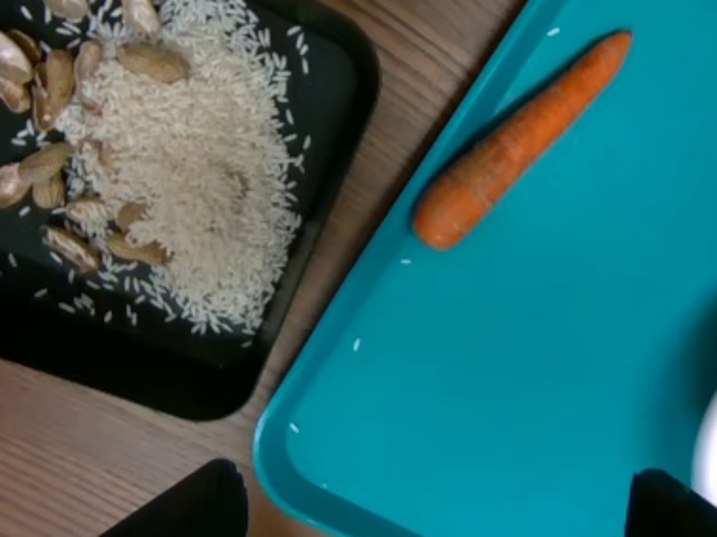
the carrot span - 13cm.
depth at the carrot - 27cm.
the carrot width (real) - 2cm.
